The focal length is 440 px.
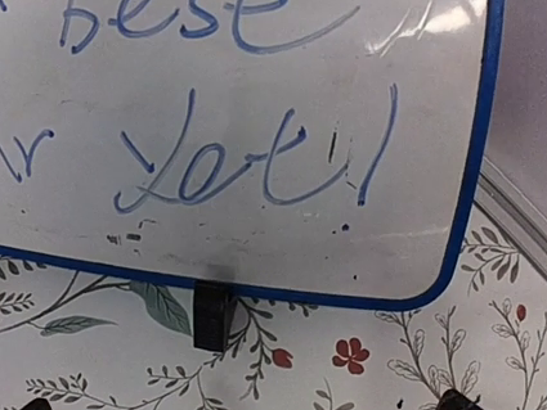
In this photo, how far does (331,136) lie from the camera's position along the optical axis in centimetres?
14.8

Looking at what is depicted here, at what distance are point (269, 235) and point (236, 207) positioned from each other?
0.055 ft

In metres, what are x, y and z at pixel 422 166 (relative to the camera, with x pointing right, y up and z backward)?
(0.052, 0.013, -0.148)

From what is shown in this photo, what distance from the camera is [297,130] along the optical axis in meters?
0.149

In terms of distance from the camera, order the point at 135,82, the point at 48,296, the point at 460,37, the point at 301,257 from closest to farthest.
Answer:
the point at 460,37 < the point at 135,82 < the point at 301,257 < the point at 48,296

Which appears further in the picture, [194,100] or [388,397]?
[388,397]

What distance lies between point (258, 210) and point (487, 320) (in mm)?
127

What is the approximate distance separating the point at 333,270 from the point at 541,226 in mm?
175

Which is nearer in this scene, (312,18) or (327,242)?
(312,18)

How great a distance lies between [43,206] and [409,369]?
0.181 meters

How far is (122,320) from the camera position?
0.650 ft

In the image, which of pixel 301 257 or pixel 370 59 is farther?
pixel 301 257

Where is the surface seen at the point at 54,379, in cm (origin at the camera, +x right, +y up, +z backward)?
(-10.6, -8.7, -18.6)

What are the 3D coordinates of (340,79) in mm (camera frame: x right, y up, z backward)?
(22, 41, -139)

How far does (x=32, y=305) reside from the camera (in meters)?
0.201

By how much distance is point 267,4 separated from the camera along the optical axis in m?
0.132

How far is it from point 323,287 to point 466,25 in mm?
111

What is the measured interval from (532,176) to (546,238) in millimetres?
42

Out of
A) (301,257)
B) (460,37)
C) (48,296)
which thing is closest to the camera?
(460,37)

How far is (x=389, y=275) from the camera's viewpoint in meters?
0.168

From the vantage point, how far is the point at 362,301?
0.572ft

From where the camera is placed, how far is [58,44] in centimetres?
14.4

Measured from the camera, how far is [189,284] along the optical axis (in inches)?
7.15
